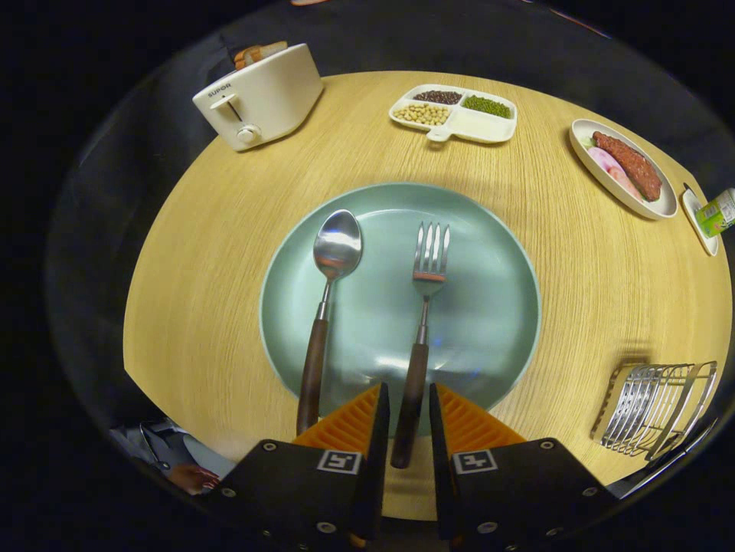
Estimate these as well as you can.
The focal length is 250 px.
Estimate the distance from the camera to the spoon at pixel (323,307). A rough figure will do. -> 19 cm
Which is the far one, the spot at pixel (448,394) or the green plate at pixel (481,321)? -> The green plate at pixel (481,321)
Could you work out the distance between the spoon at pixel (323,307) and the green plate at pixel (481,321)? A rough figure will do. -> 12 cm
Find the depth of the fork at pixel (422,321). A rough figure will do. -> 17 cm
